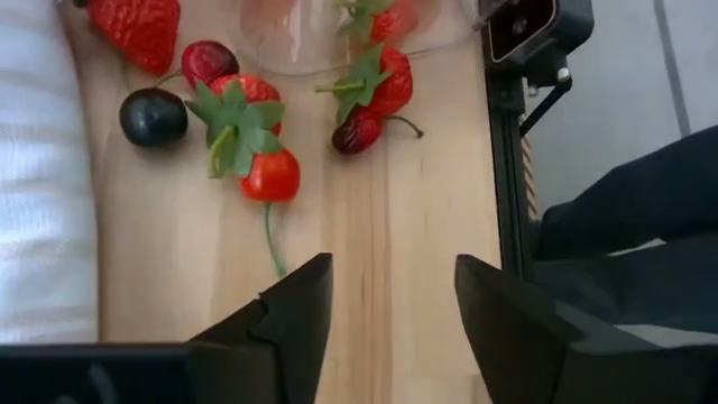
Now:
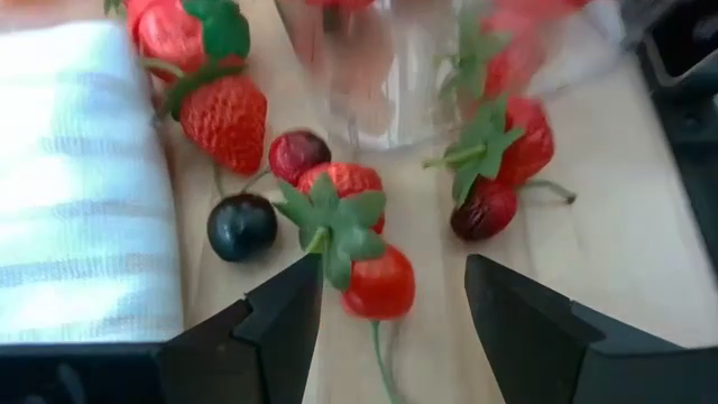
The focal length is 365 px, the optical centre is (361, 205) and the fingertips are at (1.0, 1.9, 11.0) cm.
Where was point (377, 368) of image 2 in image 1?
[265, 239]
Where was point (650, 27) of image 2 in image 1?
[490, 17]
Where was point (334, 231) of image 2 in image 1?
[240, 130]
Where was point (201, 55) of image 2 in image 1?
out of view
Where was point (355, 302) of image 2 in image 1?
[253, 185]
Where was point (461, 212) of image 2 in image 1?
[340, 131]
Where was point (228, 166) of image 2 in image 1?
[138, 63]
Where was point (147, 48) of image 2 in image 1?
out of view
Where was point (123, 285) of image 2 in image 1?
[35, 153]
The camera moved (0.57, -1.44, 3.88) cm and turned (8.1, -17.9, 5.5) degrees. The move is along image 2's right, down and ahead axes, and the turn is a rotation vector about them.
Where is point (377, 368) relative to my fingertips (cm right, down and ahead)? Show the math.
Same point in image 1: (265, 239)
Lens distortion: small
With the camera's turn undone = (265, 239) rotated by (-8.1, 17.9, -5.5) degrees = (386, 294)
Parallax in y = 294 - 368 = -74 px
Pixels from centre = 294 - 205 = 89 px
Depth = (focal length * move down - pixels from centre * move ahead) / parallax = (365 * (-1.44) - 89 * 3.88) / (-74) = (-525.6 - 345.32) / (-74) = -870.92 / (-74) = 11.8 cm
Right of the camera = (x - centre x) * depth / focal length = (377 - 361) * 11.8 / 365 = 0.5 cm
Down from the camera = (y - centre y) * depth / focal length = (368 - 205) * 11.8 / 365 = 5.3 cm
From the fingertips = (right, down, depth) - fingertips = (0.5, 5.3, 11.8) - (1.0, 1.9, 11.0) = (-0.5, 3.4, 0.8) cm
Is that point where the fingertips would close? no
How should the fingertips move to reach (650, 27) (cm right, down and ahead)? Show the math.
Same point in image 1: (490, 17)
Lens distortion: too large to triangulate
Depth ~ 15.5 cm
Right of the camera ~ 12.4 cm
Down from the camera ~ -7.7 cm
From the fingertips = (right, down, depth) - fingertips = (12.4, -7.7, 15.5) - (1.0, 1.9, 11.0) = (11.4, -9.6, 4.5) cm
Is that point where the fingertips would close? no
